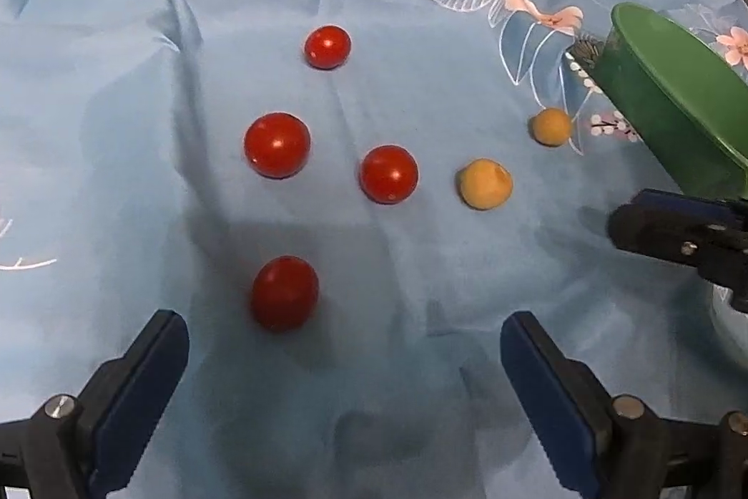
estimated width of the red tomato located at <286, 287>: 1.0 inches
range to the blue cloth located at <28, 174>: 7.0 inches
